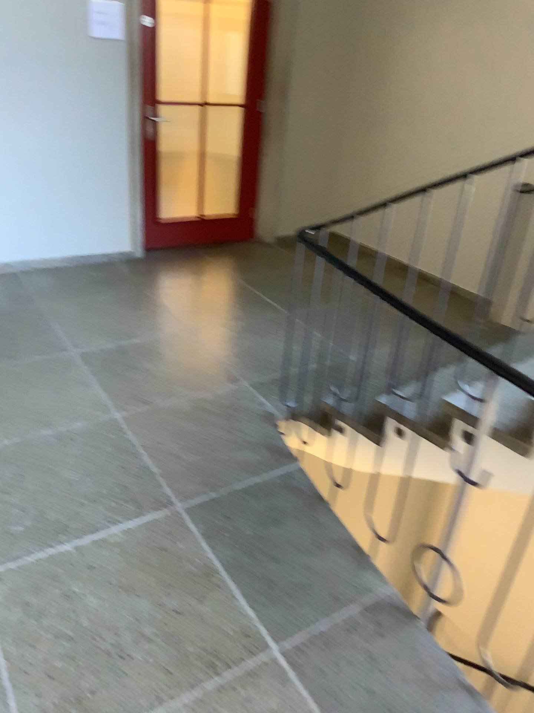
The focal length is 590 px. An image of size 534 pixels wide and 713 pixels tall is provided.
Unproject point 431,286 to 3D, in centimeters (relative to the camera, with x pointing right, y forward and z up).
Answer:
(129, 463, 48)

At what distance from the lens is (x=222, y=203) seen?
16.3 ft

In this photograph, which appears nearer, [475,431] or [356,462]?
[356,462]

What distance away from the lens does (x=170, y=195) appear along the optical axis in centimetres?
466

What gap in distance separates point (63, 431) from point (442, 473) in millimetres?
1589

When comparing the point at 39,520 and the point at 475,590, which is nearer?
the point at 475,590

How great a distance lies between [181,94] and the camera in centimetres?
434

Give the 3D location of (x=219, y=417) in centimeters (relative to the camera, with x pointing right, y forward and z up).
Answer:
(-22, 280, -33)

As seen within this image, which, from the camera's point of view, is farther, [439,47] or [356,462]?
[439,47]

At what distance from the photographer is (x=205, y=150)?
15.3ft

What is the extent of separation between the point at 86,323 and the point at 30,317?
1.11 feet

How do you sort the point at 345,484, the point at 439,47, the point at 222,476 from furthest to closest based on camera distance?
the point at 439,47 → the point at 222,476 → the point at 345,484

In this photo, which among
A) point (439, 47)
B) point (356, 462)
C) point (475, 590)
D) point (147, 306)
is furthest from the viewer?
point (439, 47)

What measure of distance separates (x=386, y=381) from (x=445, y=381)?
45 centimetres

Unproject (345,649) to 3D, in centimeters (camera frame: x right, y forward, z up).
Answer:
(23, 175, -89)

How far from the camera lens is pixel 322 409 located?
270 centimetres

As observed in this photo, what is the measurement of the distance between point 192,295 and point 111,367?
1.12 m

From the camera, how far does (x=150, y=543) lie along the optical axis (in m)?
2.06

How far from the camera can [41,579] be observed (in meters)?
1.87

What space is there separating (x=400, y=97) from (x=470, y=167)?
0.86 metres

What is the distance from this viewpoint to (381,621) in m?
1.85

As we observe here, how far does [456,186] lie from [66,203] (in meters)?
2.81

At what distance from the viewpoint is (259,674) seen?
1661 millimetres
